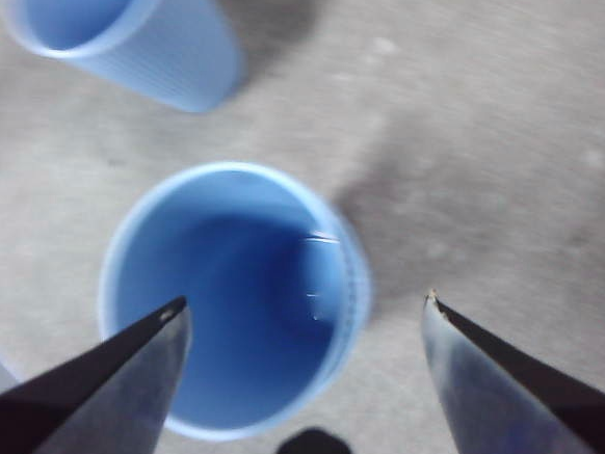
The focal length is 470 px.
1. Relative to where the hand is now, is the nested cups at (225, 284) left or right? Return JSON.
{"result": "left"}
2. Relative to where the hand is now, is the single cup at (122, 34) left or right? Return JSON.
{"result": "left"}
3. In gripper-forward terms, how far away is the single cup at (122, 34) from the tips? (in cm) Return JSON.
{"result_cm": 9.8}
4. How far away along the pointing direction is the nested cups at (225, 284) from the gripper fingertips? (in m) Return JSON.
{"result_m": 0.066}
